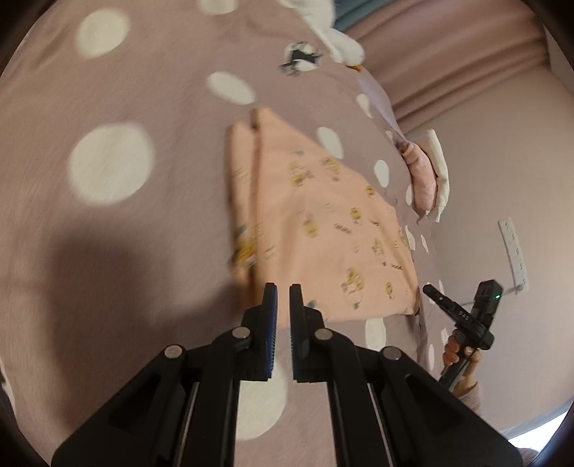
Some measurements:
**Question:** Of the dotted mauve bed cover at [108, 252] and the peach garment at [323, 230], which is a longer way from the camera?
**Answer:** the peach garment

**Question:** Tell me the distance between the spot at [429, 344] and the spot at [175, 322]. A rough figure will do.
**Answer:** 55 centimetres

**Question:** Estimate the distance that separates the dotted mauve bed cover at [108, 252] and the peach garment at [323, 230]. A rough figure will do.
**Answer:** 19 centimetres

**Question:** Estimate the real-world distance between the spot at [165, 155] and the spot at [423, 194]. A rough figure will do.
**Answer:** 69 centimetres

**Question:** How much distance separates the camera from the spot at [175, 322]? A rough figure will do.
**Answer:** 11 centimetres

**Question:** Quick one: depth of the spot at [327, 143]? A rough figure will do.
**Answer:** 35 centimetres

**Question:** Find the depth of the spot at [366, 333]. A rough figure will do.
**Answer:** 24 centimetres

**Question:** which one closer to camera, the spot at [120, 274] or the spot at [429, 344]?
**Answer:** the spot at [120, 274]

